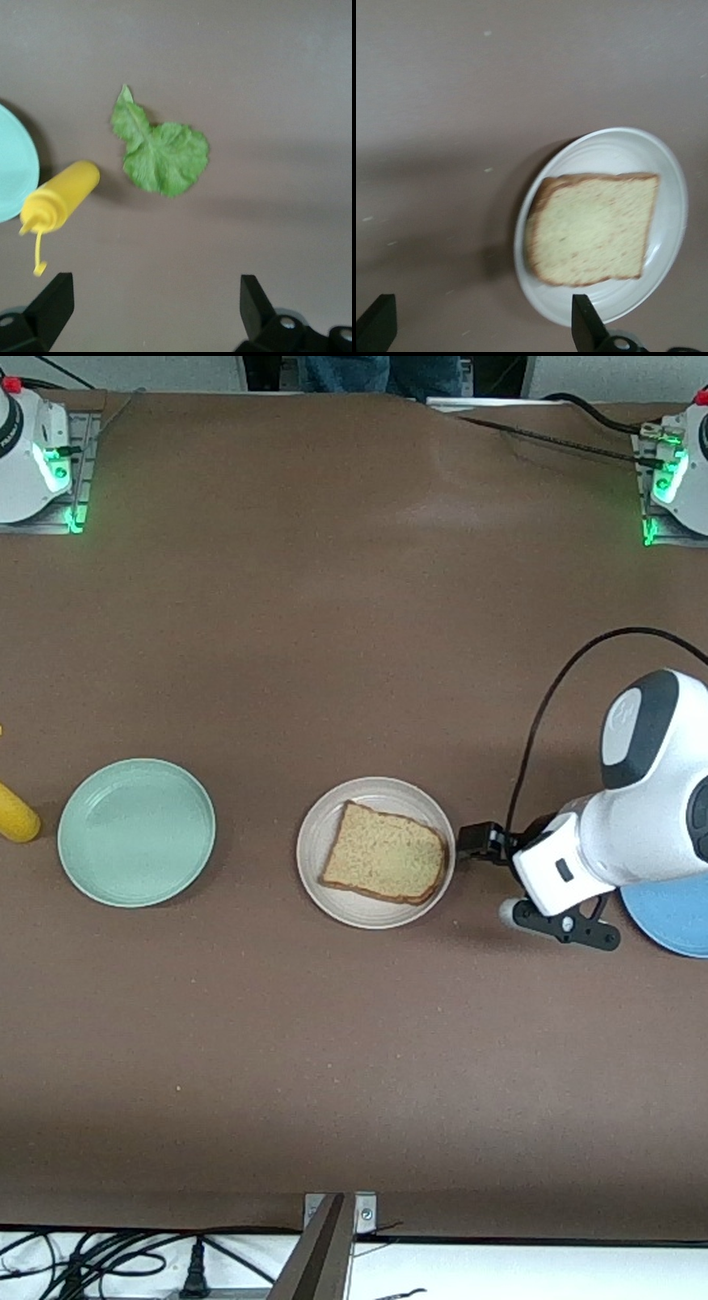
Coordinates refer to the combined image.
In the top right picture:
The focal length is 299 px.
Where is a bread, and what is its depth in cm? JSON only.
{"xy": [593, 227], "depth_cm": 30.6}
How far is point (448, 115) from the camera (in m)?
0.24
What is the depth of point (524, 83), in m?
0.26
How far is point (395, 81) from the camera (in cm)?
22.1
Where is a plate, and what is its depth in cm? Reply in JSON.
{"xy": [673, 231], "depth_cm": 33.8}
